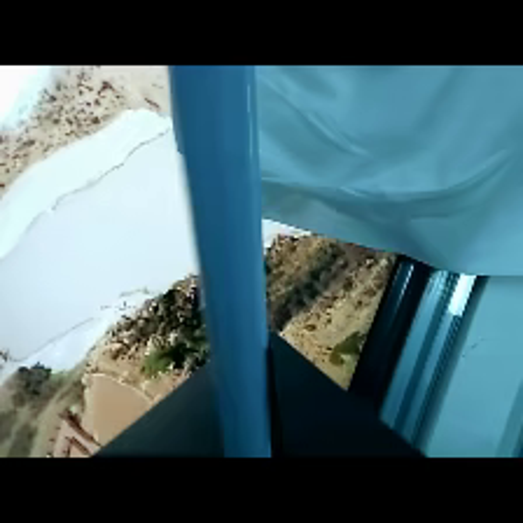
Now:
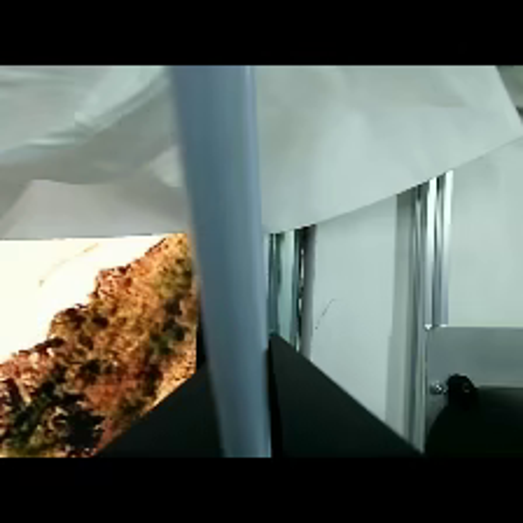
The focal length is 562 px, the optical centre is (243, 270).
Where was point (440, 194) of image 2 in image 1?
out of view
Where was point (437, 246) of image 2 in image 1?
out of view
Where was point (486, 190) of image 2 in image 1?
out of view
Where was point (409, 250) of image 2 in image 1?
out of view
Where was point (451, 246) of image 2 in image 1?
out of view
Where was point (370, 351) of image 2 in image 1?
[500, 389]
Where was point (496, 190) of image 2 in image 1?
out of view
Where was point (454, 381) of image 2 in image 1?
out of view
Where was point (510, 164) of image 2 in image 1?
out of view
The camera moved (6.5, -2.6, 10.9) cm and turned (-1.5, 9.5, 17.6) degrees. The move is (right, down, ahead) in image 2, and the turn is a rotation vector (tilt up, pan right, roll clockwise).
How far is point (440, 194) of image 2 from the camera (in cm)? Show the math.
Match in image 1: out of view, so can't triangulate
Depth ~ 39.2 cm
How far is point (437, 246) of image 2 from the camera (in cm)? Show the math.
Match in image 1: out of view, so can't triangulate
Depth ~ 39.1 cm
